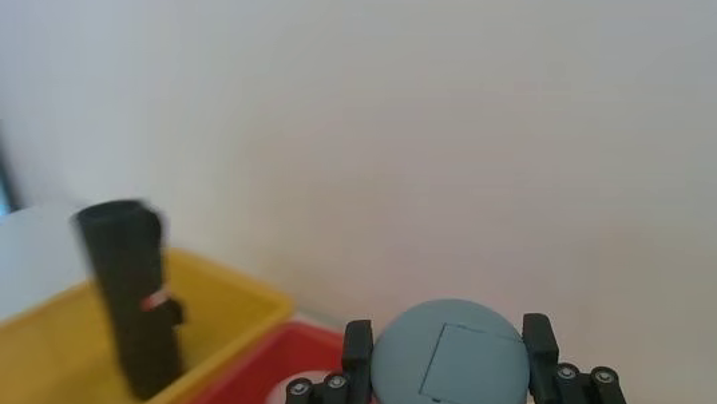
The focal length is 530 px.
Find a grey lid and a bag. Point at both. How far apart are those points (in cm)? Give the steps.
Grey lid: pixel (446, 372), depth: about 15.7 cm
Bag: pixel (129, 298), depth: about 38.2 cm
Offset in the image plane: about 22.2 cm
Depth offset = 38.2 - 15.7 = 22.5 cm
Distance = sqrt(offset in the image plane^2 + depth offset^2) = sqrt(22.2^2 + 22.5^2) = 31.6 cm
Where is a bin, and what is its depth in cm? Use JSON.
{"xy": [80, 400], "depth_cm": 42.4}
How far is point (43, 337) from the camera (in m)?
0.426
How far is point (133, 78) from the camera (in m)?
0.534
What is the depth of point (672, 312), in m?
0.337
